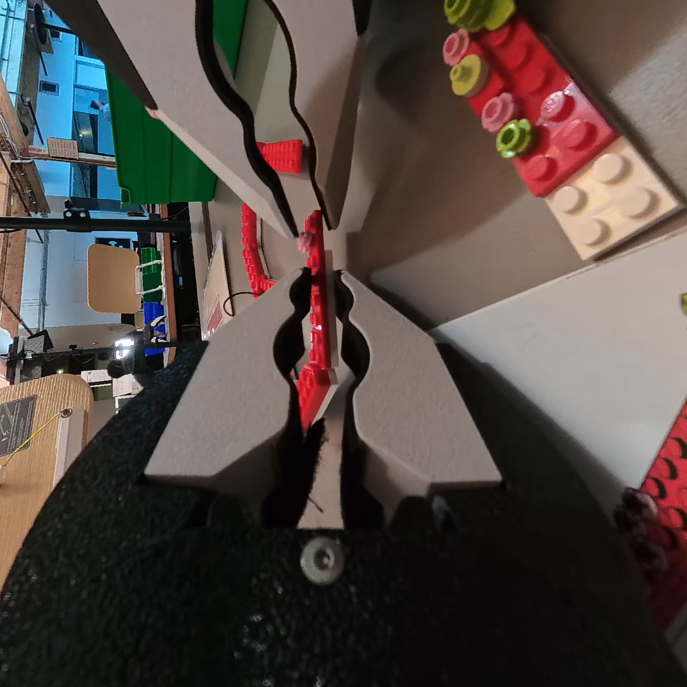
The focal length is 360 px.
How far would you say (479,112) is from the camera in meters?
0.08

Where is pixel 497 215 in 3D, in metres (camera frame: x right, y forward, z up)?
(0.039, 0.092, 0.034)

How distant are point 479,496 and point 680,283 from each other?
49mm

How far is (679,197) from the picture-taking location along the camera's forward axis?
6.3cm

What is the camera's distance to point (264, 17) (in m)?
0.22

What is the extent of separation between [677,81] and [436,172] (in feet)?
0.18

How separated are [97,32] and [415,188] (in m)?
0.10

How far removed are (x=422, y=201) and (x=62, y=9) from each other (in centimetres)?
11.1

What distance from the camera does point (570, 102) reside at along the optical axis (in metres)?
0.07

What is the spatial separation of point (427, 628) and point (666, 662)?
0.03 metres

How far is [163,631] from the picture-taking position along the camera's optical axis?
0.05 m

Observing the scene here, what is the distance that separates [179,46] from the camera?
0.09 metres

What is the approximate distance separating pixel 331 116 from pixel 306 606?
118 millimetres

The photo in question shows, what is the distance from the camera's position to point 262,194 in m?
0.12

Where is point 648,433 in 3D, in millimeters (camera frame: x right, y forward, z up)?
(54, 71, -15)

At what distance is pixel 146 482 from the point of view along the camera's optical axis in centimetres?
6.4

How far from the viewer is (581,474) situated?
82mm

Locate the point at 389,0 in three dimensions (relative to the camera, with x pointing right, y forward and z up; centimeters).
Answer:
(1.6, 11.6, 12.1)
